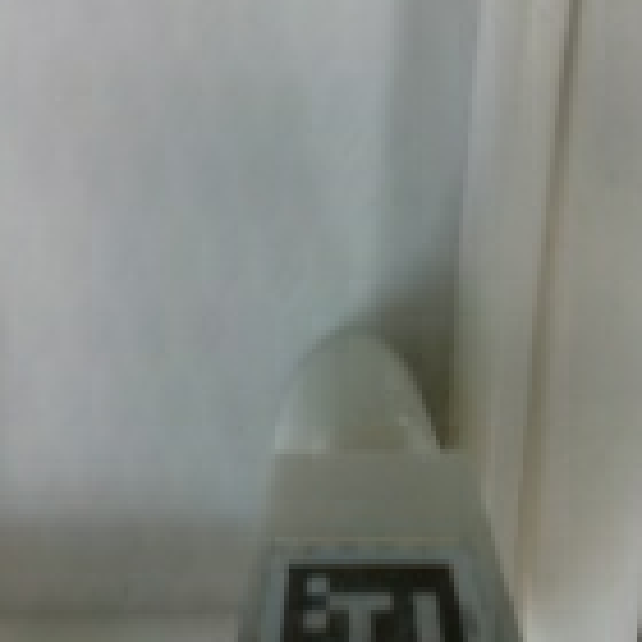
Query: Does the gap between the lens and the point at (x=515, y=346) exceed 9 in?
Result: No.
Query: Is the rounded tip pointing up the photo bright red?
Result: No, it's pale grey or off-white.
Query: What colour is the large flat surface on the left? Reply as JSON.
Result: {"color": "light grey"}
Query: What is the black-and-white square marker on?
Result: The pale part behind the rounded tip.
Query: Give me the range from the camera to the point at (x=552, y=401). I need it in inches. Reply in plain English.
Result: I'd estimate 4.8 in.
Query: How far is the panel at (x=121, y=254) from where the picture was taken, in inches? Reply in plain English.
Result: 5.5 in from the camera.
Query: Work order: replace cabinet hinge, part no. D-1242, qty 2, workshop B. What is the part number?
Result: D-1242
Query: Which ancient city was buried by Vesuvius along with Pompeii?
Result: Herculaneum
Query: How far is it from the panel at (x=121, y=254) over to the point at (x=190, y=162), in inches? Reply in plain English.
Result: approx 0.7 in
